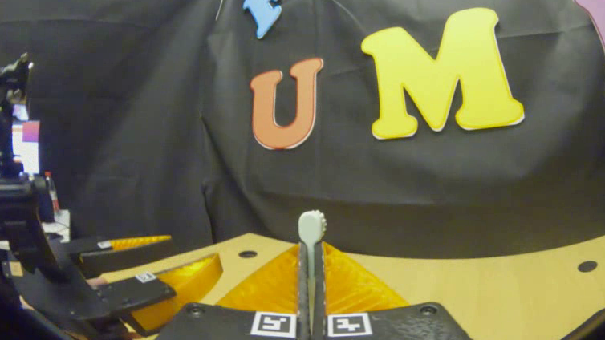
Query: Which is the more distant of pixel (197,100) and pixel (456,240)?
Result: pixel (197,100)
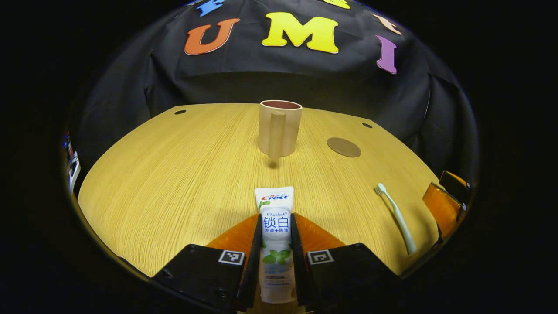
Query: Which is the more distant of the white toothpaste tube @ (276,226) and the round brown coaster @ (344,147)?
Result: the round brown coaster
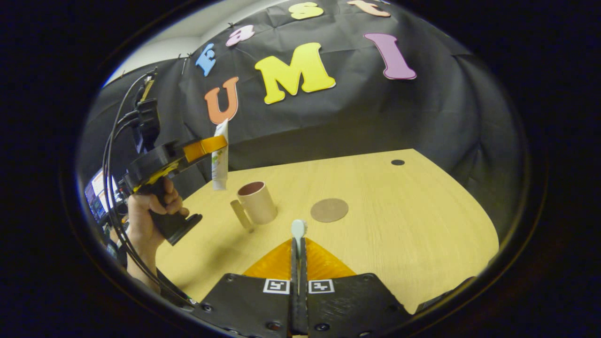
Query: Which is the more distant of the round brown coaster @ (329,210) and the desktop @ (399,225)?
Result: the round brown coaster
